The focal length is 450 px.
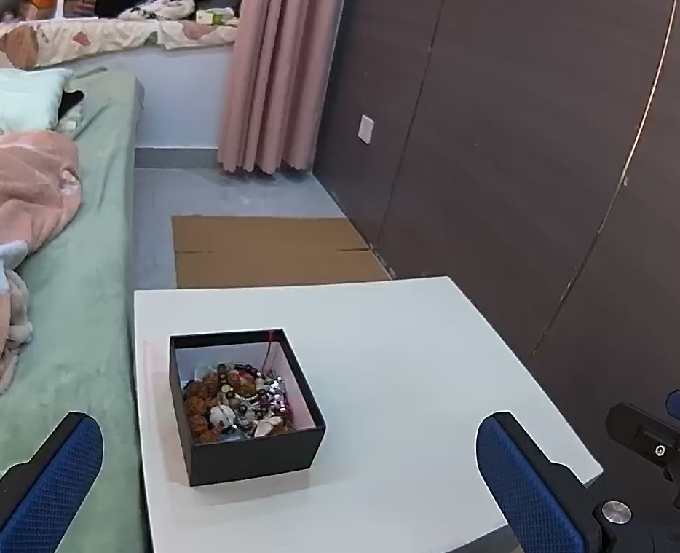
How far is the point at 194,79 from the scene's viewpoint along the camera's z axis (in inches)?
65.52

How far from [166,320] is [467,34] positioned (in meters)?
1.070

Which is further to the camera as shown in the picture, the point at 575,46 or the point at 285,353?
the point at 575,46

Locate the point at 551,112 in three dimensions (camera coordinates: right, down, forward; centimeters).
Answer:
(46.5, -35.0, 84.8)

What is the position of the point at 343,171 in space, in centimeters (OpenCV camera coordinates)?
(1.8, -42.4, 178.9)

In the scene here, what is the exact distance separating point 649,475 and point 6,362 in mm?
981

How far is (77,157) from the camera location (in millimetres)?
664

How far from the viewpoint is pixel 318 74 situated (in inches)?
67.92

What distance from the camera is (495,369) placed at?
51.0 centimetres

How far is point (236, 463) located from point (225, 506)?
0.122 feet

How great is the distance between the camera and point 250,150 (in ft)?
5.873

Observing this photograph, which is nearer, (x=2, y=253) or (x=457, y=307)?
(x=2, y=253)

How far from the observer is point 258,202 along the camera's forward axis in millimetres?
1738

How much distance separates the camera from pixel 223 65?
1.678 metres

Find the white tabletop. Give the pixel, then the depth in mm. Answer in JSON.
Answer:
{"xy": [415, 383], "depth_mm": 468}

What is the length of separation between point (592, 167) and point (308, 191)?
1315mm

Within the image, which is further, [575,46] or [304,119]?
[304,119]

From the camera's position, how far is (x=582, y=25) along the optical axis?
2.381ft
